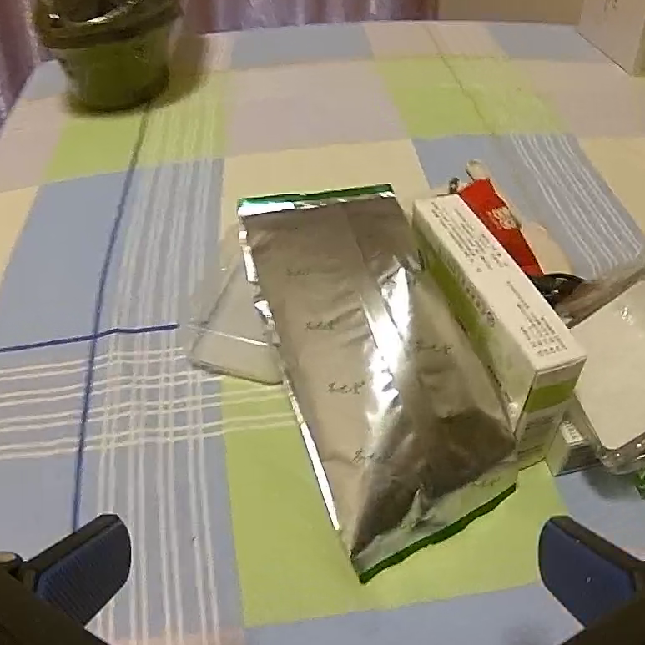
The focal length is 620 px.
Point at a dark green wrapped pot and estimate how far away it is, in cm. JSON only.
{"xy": [104, 21], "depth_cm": 41.5}
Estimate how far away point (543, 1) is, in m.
0.897
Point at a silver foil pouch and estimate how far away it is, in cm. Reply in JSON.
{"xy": [380, 374], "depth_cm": 25.3}
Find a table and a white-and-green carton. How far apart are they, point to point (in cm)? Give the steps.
Table: at (53, 305), depth ≈ 34.7 cm
White-and-green carton: at (492, 302), depth ≈ 25.0 cm
Gap in the image plane ≈ 23.4 cm
Depth gap = 34.7 - 25.0 = 9.7 cm
Total distance = √(gap in the image plane² + depth gap²) = √(23.4² + 9.7²) = 25.3 cm
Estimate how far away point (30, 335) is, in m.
0.332
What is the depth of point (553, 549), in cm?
12.9
